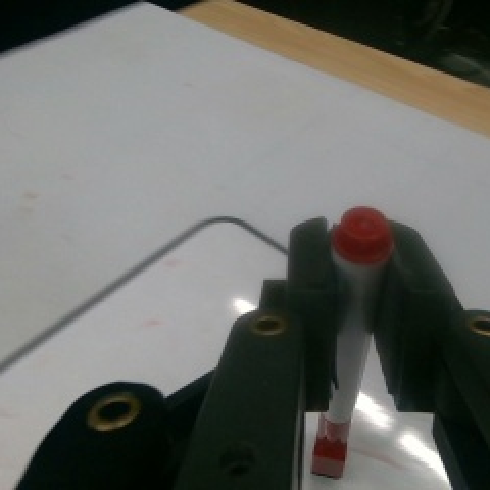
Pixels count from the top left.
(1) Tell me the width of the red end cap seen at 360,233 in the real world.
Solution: That'd be about 1.1 centimetres.
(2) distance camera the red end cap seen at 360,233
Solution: Depth: 8.4 centimetres.
